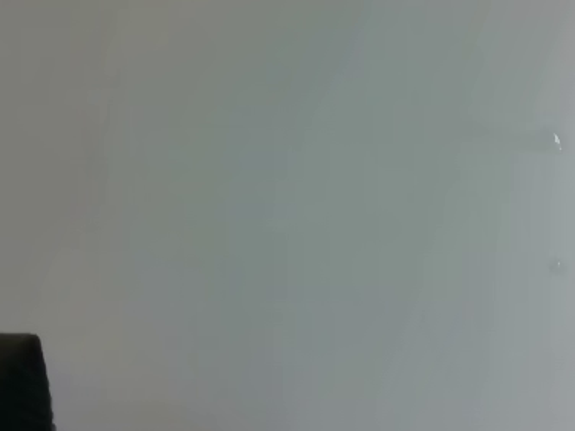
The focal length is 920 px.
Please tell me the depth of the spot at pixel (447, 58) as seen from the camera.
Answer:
About 45.4 centimetres
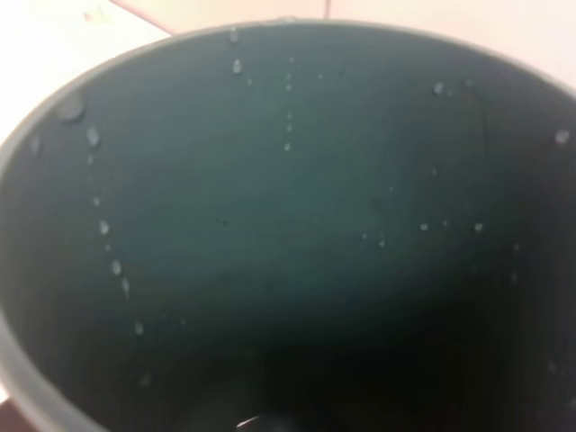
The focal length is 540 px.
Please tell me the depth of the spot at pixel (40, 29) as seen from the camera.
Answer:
About 62.9 centimetres
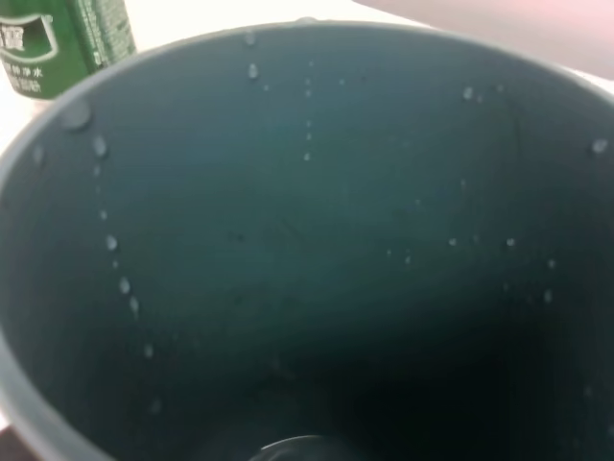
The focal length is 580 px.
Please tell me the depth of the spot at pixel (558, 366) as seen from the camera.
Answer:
About 10.7 centimetres
